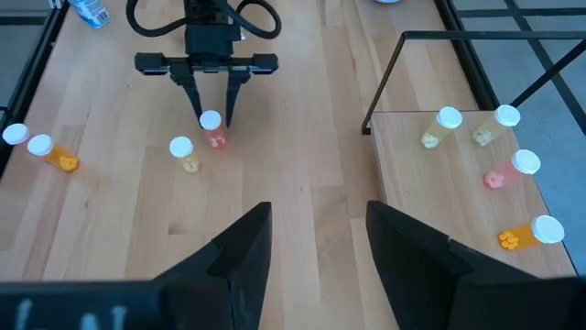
Which is nearest the camera out of the pink bottle seen at (212, 133) and point (168, 131)? Format: JSON Answer: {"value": "pink bottle seen at (212, 133)"}
So how far is point (427, 122) from the pink bottle seen at (212, 133) (cm)? Format: JSON Answer: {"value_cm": 28.9}
Depth reading at point (160, 183) (cm)? Format: JSON Answer: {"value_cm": 40.3}
How far is point (72, 168) from me, looking through this camera (cm)? Format: JSON Answer: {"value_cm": 40.4}
need distance point (160, 183) to point (358, 193)
In cm, please. Format: JSON Answer: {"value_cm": 26.9}
Find the distance between point (427, 122) and the camera. In cm, please. Format: JSON Answer: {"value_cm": 40.8}
camera to point (145, 208) distance pls
In cm, please. Format: JSON Answer: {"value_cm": 38.6}
